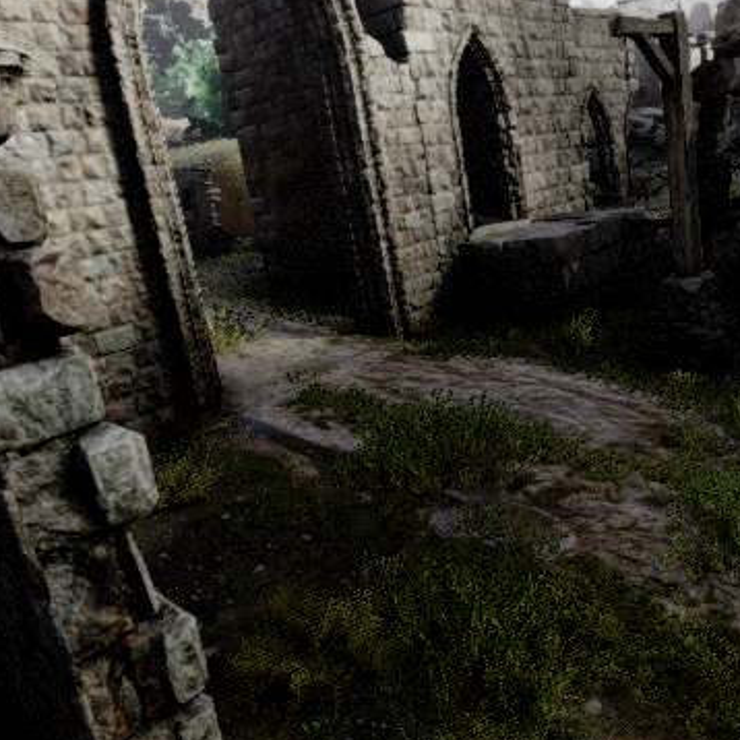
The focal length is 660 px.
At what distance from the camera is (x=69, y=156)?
25.8 ft

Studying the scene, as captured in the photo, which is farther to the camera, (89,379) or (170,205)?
(170,205)

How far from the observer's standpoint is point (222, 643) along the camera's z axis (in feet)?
17.6

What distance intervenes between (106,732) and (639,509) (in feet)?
15.4

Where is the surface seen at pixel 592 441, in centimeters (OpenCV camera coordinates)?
(249, 76, 730)

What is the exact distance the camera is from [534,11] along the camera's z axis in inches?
547

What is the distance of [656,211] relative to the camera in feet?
59.5

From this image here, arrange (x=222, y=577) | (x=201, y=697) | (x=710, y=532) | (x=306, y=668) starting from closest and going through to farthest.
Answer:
(x=201, y=697)
(x=306, y=668)
(x=710, y=532)
(x=222, y=577)

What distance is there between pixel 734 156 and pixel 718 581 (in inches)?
887

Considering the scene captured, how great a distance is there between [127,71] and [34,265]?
6370 mm

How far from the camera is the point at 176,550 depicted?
6.57m

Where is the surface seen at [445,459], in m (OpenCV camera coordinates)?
(0.84, 0.93, 7.22)

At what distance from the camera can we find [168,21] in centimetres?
5503

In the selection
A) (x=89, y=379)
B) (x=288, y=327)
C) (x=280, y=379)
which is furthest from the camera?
(x=288, y=327)

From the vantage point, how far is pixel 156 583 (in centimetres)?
615

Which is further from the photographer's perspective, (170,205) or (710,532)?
(170,205)

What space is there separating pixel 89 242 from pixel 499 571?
614 cm

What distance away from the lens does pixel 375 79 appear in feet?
36.0

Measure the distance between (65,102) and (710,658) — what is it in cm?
842

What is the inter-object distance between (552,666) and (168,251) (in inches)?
261

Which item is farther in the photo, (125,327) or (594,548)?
(125,327)

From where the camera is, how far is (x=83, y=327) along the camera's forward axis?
290 centimetres

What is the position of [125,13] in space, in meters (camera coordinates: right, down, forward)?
(-2.98, -4.40, 7.95)
